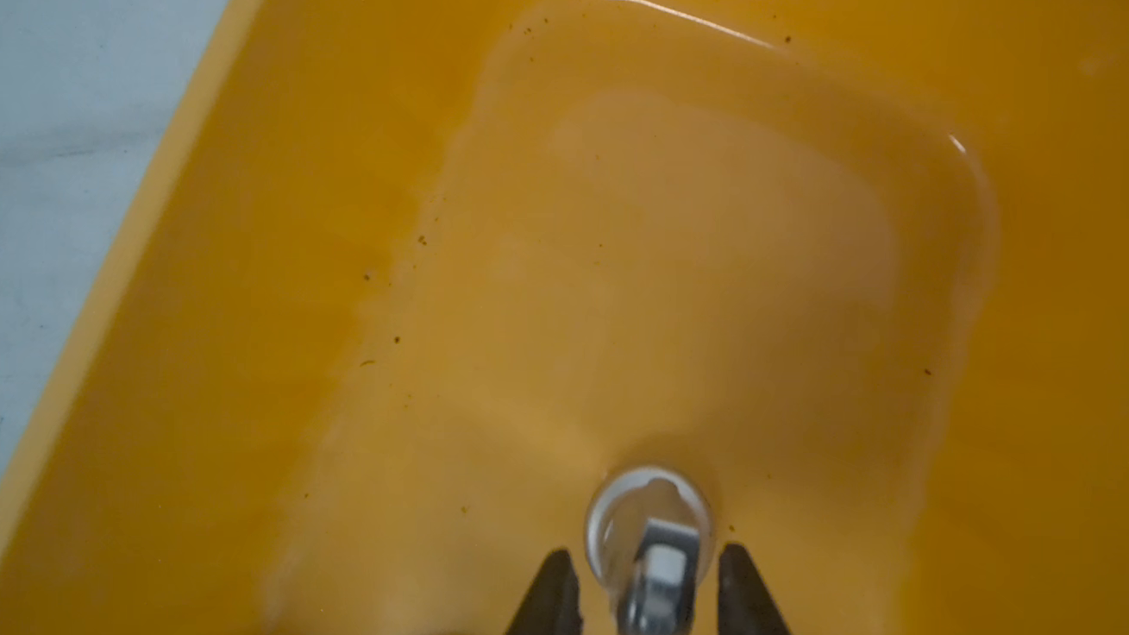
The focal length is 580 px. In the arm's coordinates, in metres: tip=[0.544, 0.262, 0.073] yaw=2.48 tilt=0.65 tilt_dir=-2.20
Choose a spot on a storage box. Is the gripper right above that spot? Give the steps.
Storage box: pixel (375, 3)
Where the gripper would land: (645, 583)
Error right in the image ≈ -0.054 m
Error up in the image ≈ 0.096 m
Image right, in the arm's axes = (cos(yaw), sin(yaw)) = (cos(2.48), sin(2.48)) = (-0.789, 0.614)
Image up, in the arm's axes = (-sin(yaw), cos(yaw)) = (-0.614, -0.789)
Move = error right × image right + error up × image up = -0.054 × (-0.789, 0.614) + 0.096 × (-0.614, -0.789) = (-0.016, -0.109) m
Target = tip + move = (0.544, 0.262) + (-0.016, -0.109) = (0.528, 0.153) m
Distance to move = √((-0.016)² + (-0.109)²) = 0.110 m
Lined up (within 0.02 m)? 0.110 ≥ 0.02, so no
